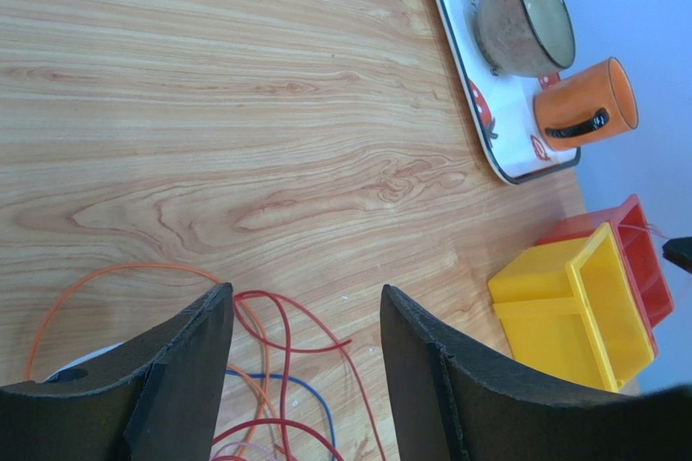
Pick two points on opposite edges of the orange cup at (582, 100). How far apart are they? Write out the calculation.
Real span ≈ 8.0 cm
Opposite edges: (574, 75), (595, 140)
Span in pixels = √((595 − 574)² + (140 − 75)²) = 68 px
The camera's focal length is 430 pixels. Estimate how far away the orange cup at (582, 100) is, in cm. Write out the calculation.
Distance = focal length × real span / span in pixels = 430 × 8.0 / 68 = 50.6 cm
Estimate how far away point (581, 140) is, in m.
0.519
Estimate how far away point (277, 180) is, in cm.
26.9
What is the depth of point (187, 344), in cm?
9.2
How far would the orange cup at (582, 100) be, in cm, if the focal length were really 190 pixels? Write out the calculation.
Distance = focal length × real span / span in pixels = 190 × 8.0 / 68 = 22.4 cm
